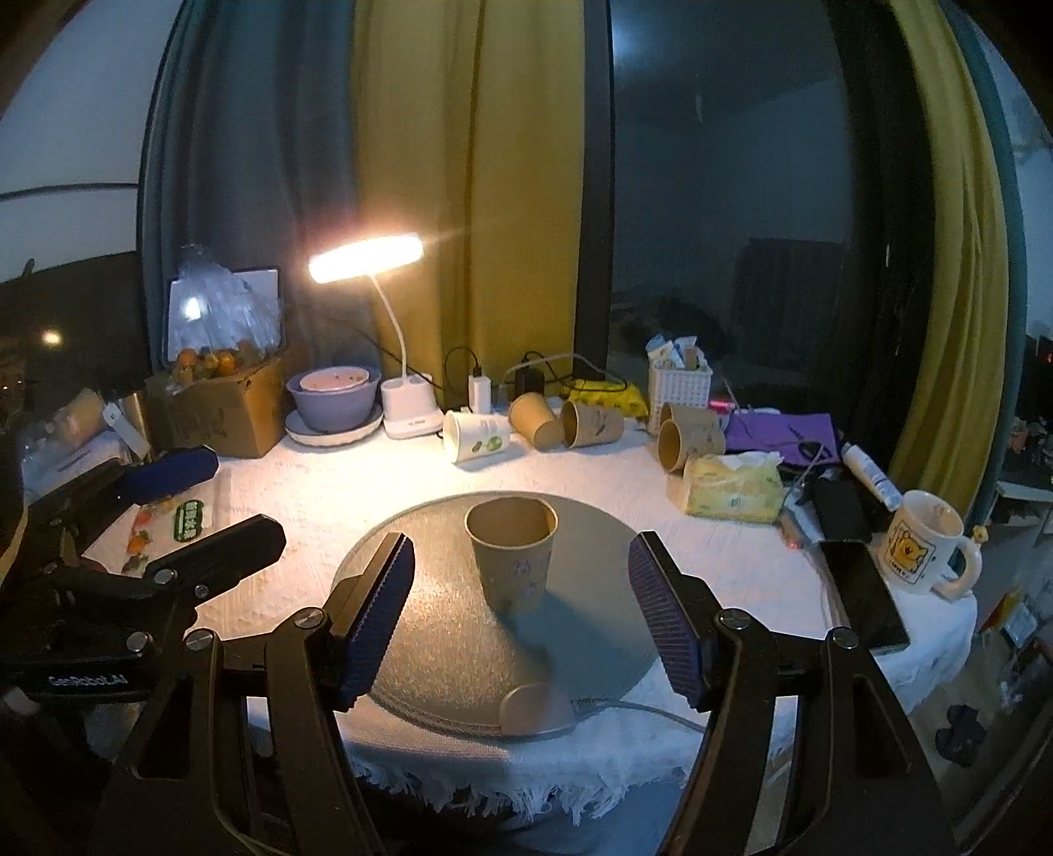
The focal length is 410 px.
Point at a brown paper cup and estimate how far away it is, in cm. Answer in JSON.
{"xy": [512, 552], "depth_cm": 28.2}
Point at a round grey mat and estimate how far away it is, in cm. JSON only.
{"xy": [434, 632], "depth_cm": 30.0}
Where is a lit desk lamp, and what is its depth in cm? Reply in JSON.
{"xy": [366, 257], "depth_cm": 46.8}
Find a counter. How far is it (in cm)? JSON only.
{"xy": [316, 487], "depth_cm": 49.5}
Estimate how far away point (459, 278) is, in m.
0.645
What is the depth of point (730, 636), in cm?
6.7
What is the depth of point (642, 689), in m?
0.249
